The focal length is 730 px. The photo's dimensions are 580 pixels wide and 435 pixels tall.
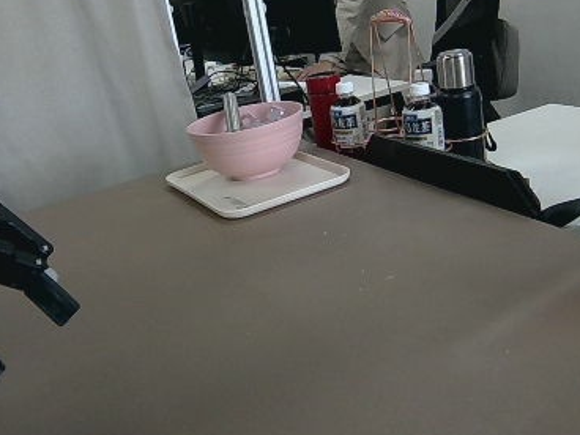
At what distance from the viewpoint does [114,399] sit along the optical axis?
0.66 metres

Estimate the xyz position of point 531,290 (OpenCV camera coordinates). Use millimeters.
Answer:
(230, 69, 694)

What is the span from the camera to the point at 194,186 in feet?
4.01

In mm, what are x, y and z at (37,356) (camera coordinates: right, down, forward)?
(-260, 143, 760)

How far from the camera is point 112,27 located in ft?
6.16

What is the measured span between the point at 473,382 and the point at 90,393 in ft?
1.12

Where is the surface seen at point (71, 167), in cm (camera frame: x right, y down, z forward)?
(-56.7, -13.0, 189.7)

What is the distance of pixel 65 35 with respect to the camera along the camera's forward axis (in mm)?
1824

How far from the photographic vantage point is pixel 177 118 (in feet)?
6.58

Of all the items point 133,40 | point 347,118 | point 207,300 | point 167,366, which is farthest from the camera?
point 133,40

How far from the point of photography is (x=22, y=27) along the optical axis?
178.1 centimetres

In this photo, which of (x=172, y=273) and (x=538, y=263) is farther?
(x=172, y=273)

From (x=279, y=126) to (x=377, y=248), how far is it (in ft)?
1.21

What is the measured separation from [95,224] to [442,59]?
2.023ft

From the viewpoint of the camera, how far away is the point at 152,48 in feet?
6.34

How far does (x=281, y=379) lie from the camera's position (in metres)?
0.64

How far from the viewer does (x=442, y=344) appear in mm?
636

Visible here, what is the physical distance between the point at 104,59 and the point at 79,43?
0.248 feet

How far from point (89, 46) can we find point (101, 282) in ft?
3.67

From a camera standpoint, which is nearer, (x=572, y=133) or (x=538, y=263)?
(x=538, y=263)

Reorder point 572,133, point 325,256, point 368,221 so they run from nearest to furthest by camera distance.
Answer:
point 325,256 → point 368,221 → point 572,133

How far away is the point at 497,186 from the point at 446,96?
0.31m

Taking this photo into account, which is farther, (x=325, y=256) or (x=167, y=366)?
(x=325, y=256)
